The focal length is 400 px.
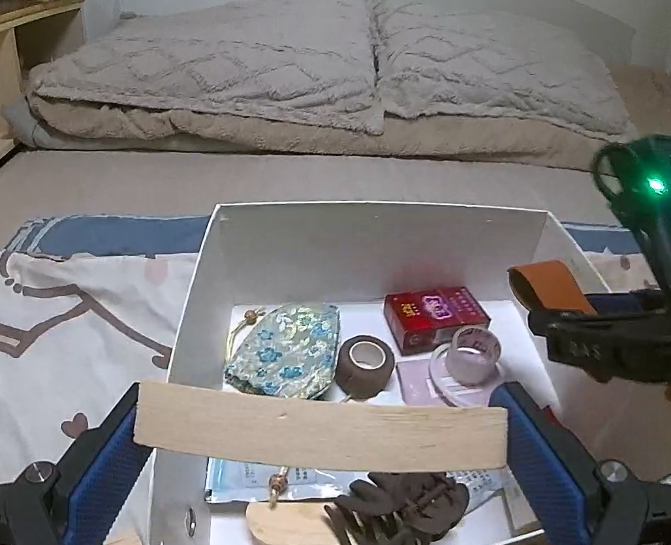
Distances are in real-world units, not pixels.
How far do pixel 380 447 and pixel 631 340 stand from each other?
0.116 metres

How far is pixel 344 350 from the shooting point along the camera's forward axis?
314 mm

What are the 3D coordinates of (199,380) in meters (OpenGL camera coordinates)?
(-0.088, -0.070, -0.243)

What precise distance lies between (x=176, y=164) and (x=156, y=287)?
0.338 metres

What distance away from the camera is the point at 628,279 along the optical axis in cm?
42.4

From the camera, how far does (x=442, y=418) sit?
9.3 cm

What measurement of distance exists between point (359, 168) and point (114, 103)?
47.1 cm

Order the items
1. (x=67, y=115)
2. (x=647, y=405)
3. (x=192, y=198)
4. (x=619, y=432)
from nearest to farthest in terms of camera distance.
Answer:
(x=647, y=405) → (x=619, y=432) → (x=192, y=198) → (x=67, y=115)

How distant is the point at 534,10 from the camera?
34.06 inches

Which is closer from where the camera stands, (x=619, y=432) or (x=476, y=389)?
(x=619, y=432)

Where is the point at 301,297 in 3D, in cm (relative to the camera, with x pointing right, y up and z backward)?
(-3.2, -2.3, -37.6)

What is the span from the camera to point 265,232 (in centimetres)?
32.7

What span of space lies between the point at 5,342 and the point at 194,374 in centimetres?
23.7

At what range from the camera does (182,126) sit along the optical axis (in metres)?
0.636

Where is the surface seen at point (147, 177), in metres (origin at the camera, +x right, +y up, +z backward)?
(-0.303, 0.153, -0.584)

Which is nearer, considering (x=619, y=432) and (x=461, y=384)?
(x=619, y=432)

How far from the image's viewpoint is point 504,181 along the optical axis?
67.1 centimetres

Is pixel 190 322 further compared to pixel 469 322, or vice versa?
pixel 469 322

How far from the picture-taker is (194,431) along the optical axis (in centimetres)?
8.7

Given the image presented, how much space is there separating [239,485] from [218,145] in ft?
1.930

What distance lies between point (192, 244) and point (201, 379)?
0.724 ft

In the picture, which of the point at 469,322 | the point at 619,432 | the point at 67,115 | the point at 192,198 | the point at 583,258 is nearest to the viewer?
the point at 619,432

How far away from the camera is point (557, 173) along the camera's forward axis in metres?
0.718
